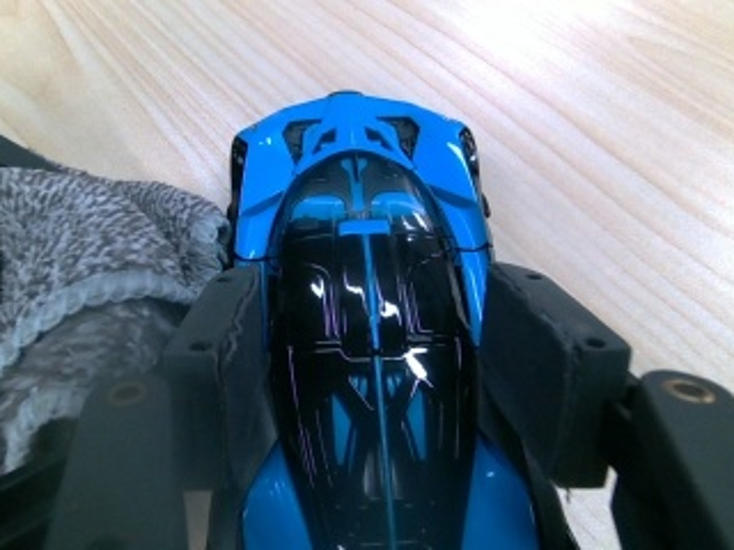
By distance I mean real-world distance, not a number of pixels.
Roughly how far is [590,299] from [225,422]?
0.114m

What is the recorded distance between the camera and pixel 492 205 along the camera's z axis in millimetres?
157

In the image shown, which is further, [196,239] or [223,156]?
[223,156]

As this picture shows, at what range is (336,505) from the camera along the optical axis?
8.8 centimetres

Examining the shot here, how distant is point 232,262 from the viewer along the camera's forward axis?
11.5cm

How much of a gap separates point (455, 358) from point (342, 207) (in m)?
0.050

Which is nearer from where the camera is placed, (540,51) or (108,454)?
(108,454)

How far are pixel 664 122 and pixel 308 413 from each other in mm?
160

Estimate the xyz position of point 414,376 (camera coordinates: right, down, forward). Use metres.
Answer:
(0.009, 0.019, 0.096)

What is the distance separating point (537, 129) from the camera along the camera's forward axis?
0.173 m

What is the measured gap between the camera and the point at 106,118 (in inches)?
6.63

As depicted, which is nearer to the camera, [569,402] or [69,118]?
[569,402]

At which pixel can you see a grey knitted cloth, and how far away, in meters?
(28, 276), 0.090 meters

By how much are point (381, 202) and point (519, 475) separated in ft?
0.219

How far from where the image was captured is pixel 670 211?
0.522 feet

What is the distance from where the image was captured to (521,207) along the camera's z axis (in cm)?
15.8

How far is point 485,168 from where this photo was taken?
0.164 metres

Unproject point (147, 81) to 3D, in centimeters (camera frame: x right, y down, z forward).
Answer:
(-8.1, -7.2, 17.8)
